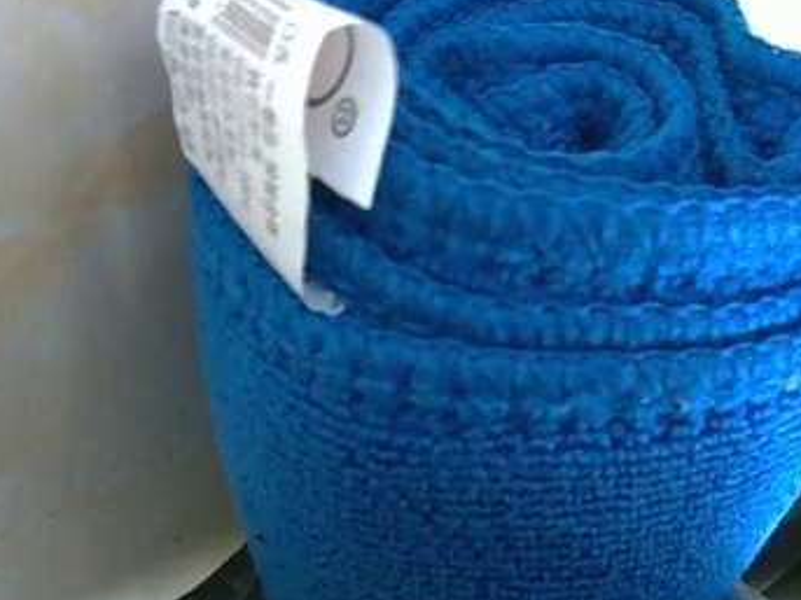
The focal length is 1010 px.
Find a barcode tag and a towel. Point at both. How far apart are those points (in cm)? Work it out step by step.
Barcode tag: at (276, 64), depth ≈ 6.9 cm
Towel: at (524, 444), depth ≈ 7.5 cm
Offset across the image ≈ 3.2 cm
Depth offset = 7.5 − 6.9 = 0.6 cm
Straight-line distance = √(offset across the image² + depth offset²) = √(3.2² + 0.6²) = 3.3 cm
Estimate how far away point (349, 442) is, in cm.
7.9
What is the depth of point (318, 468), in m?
0.08
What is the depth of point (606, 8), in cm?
9.7
